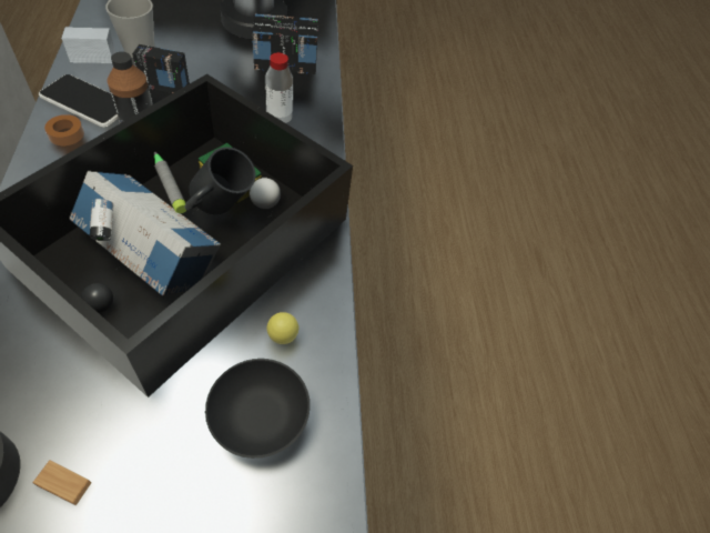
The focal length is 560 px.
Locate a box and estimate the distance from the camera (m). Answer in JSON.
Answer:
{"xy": [286, 41], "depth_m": 1.062}

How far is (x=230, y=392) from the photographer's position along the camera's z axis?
27.82 inches

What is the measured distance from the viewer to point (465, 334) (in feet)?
6.158

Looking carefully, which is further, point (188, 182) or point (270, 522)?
point (188, 182)

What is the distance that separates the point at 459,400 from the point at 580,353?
18.53 inches

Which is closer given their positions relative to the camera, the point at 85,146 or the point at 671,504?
the point at 85,146

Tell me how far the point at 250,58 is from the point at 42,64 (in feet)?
6.010

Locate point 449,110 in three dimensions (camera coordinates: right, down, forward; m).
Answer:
(0.434, -0.713, 2.563)

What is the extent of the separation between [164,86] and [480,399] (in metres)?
1.272

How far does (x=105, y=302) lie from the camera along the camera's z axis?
74.4 centimetres

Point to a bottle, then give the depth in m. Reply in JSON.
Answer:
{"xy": [128, 87], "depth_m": 0.897}

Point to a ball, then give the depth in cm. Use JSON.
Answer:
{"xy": [282, 328], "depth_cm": 73.5}

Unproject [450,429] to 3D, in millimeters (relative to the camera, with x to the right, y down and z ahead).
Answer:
(288, 488, 1681)

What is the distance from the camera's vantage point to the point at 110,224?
2.417 ft

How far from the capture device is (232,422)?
0.693 meters

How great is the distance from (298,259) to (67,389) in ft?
1.153

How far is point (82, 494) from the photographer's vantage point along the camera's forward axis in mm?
628

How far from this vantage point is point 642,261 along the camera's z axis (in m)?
2.145

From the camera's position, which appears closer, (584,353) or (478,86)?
(584,353)

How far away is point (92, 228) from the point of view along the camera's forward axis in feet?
2.379
